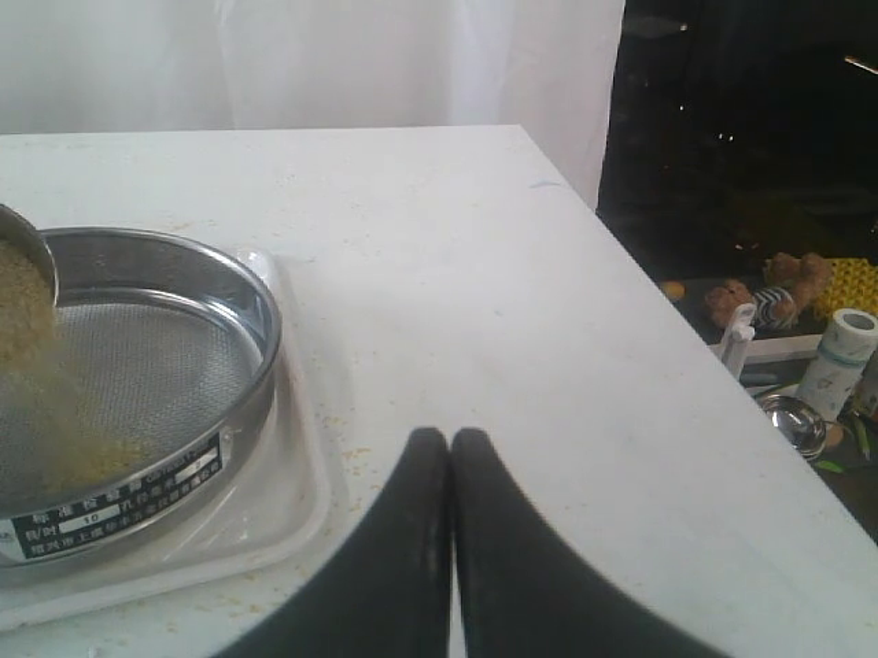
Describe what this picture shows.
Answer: A round metal sieve sits in a white tray on a white table while a container at the left edge tips brownish granular material into it, with dark gripper fingers at the bottom and assorted items beyond the table on the right.
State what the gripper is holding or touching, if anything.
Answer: Nothing visible between its fingers
Report the distance the sieve seen at (248, 344) lies ahead of the fingertips along the gripper's heading.
Answer: 26.1 centimetres
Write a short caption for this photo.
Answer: Pouring grainy material into a metal sieve
Does the end effector need a leftward or rightward shift to align with the white tray seen at (295, 480)?
Answer: Left
The sieve seen at (248, 344), relative to the gripper: left side or right side?
Answer: Left
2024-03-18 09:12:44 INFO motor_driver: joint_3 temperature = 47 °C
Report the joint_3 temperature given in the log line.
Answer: 47 °C
